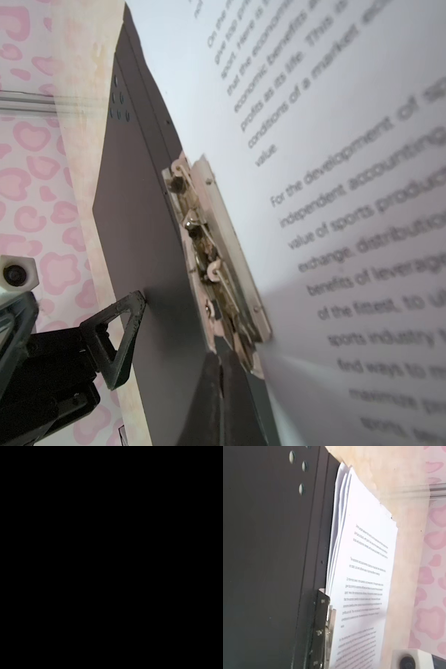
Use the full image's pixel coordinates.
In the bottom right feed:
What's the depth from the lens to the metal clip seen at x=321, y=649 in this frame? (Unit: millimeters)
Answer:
198 mm
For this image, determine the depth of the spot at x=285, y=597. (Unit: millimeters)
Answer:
155 mm
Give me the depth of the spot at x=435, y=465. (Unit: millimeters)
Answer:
758 mm
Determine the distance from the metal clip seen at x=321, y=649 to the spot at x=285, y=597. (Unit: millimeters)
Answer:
67 mm
